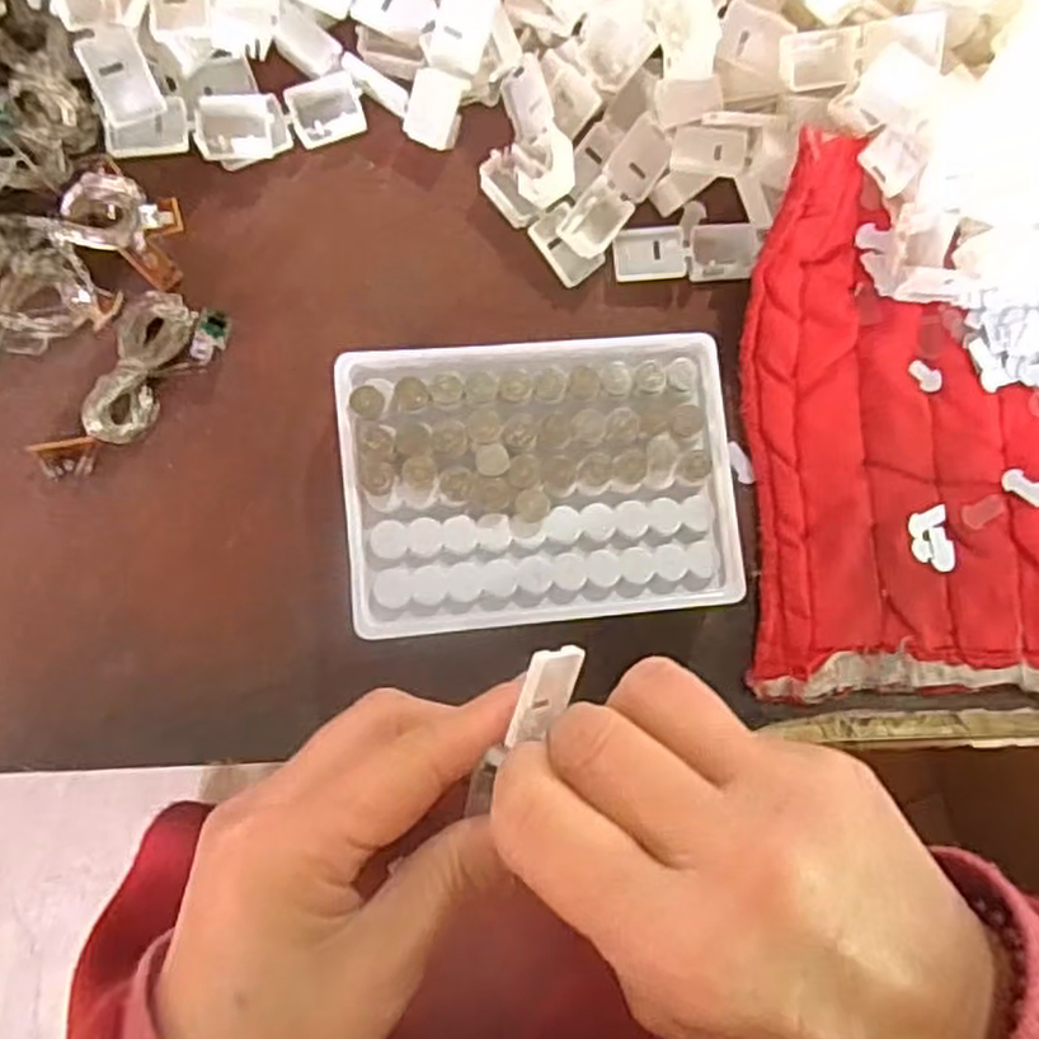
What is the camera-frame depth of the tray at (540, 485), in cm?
31.2
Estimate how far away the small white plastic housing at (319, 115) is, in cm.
33.3
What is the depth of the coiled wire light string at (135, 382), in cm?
30.9
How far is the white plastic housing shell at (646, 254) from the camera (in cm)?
34.3
